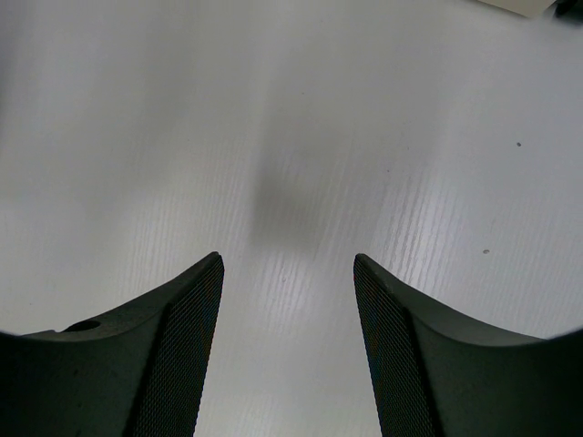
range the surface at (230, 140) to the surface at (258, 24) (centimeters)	8
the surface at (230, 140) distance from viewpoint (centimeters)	24
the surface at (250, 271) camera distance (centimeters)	25
